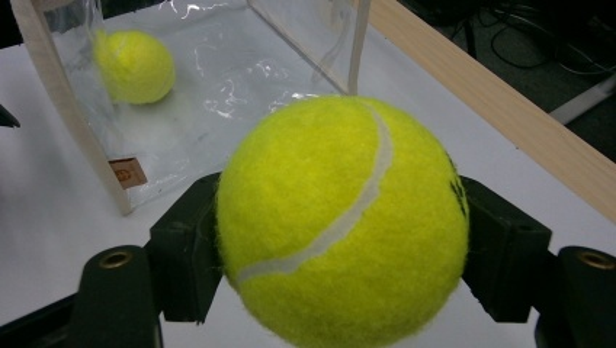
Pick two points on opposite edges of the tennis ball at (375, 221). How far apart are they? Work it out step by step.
True span ≈ 5.8 cm
Edges: (218, 221), (468, 221)
Apparent span = 468 - 218 = 250 px
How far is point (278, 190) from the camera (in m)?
0.064
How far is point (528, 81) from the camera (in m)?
1.313
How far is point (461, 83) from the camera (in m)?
0.388
